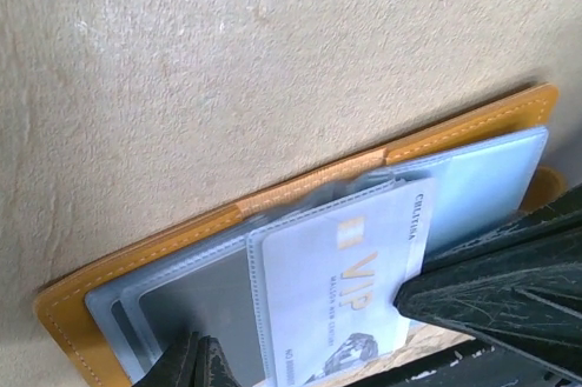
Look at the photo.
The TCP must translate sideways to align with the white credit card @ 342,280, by 4.6 centimeters right.
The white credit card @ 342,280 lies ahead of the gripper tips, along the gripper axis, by 2.3 centimeters.
